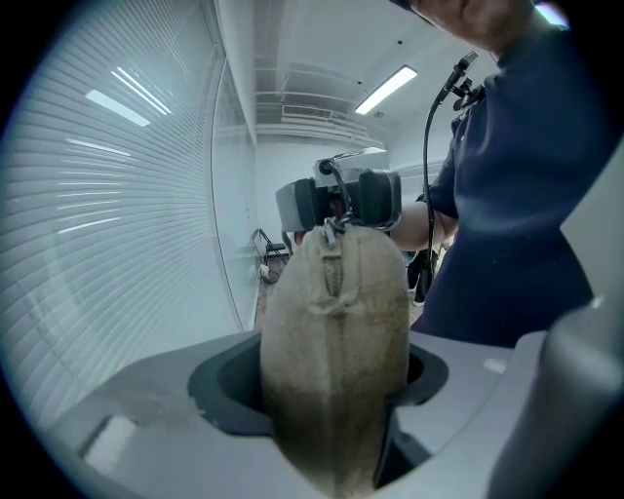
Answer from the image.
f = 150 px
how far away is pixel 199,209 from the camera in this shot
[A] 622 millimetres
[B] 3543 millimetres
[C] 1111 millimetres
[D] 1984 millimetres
[A] 622 millimetres
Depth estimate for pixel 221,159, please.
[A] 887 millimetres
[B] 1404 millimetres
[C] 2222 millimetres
[A] 887 millimetres
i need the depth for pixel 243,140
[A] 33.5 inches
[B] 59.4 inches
[B] 59.4 inches
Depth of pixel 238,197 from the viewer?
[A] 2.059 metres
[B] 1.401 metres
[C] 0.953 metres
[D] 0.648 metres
[B] 1.401 metres
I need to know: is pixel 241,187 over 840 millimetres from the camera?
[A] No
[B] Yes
[B] Yes
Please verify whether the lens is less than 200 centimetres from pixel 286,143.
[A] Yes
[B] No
[B] No
